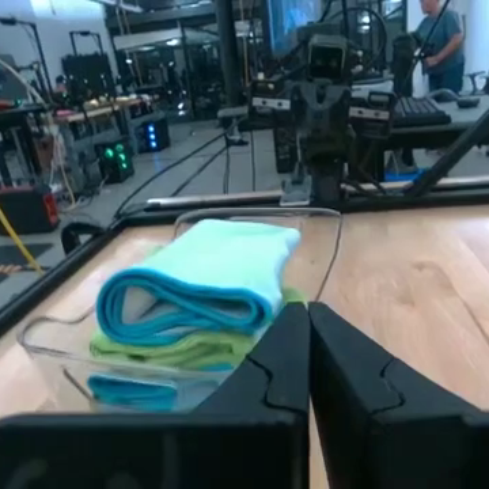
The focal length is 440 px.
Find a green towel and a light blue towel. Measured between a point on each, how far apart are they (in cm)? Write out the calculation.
Green towel: pixel (211, 351), depth ≈ 25.5 cm
Light blue towel: pixel (204, 285), depth ≈ 24.2 cm
Gap in the image plane ≈ 3.9 cm
Depth gap = 25.5 − 24.2 = 1.3 cm
Straight-line distance = √(gap in the image plane² + depth gap²) = √(3.9² + 1.3²) = 4.1 cm
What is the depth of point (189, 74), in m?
4.59
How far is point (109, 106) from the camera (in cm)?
428.4
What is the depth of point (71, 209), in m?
3.73
